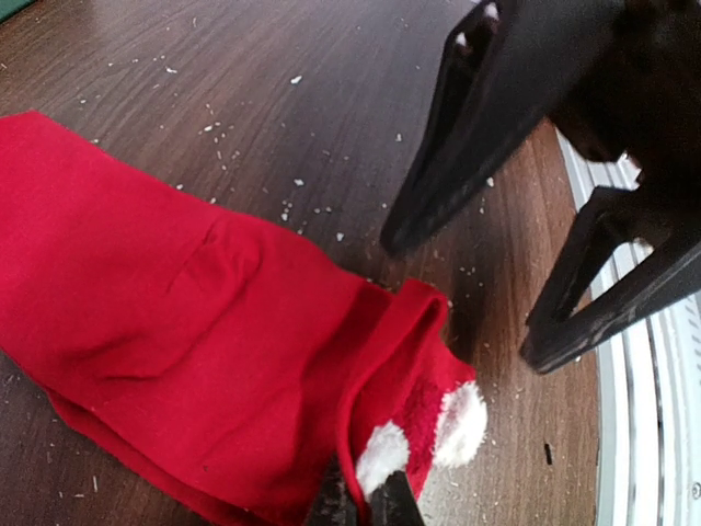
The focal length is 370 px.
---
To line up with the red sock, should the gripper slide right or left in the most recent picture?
left

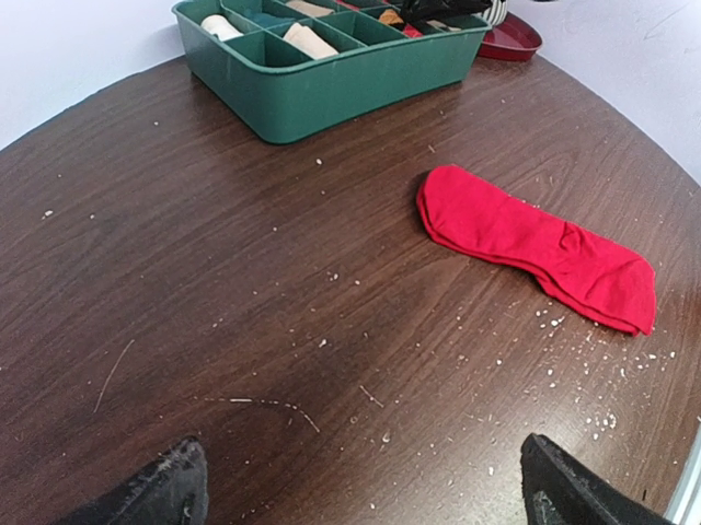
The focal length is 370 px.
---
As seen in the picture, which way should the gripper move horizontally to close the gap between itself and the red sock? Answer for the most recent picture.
right

